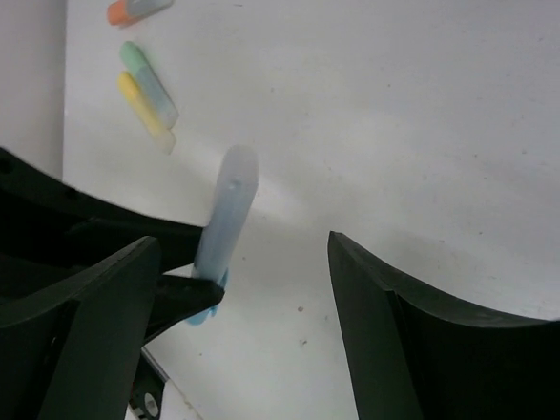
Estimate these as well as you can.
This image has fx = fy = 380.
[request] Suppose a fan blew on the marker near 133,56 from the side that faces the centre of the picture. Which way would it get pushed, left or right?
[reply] left
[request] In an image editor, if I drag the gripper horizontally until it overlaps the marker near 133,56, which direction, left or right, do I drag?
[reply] left
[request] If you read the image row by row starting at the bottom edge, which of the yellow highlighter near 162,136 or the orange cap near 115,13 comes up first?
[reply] the yellow highlighter
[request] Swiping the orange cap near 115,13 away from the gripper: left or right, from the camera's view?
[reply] left
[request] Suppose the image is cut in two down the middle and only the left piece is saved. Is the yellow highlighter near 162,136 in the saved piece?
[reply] yes
